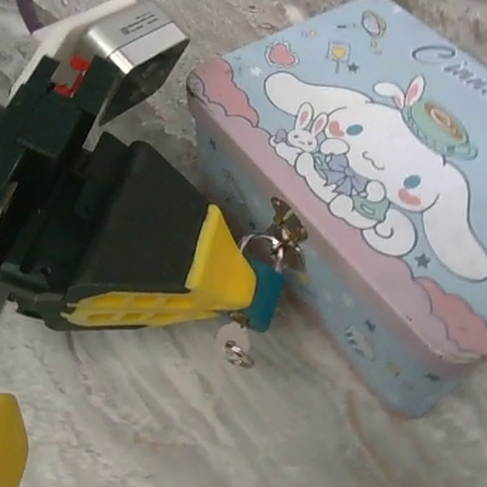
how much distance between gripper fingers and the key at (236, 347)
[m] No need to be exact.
around 0.14 m
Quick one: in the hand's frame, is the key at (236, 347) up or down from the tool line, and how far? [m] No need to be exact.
0.08 m down
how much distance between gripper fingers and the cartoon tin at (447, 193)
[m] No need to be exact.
around 0.15 m
